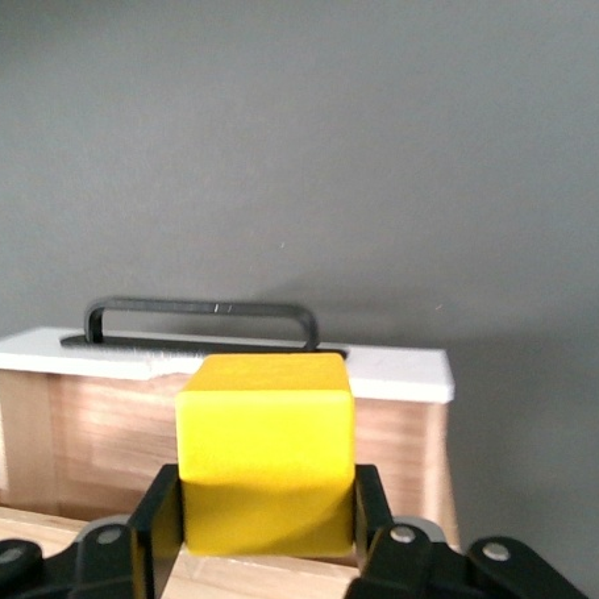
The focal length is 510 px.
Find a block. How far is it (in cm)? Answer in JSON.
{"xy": [266, 420], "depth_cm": 13.6}
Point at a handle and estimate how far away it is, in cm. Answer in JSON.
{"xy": [123, 303], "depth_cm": 35.6}
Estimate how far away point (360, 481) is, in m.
0.146
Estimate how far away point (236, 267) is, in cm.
48.2
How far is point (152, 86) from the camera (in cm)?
46.1
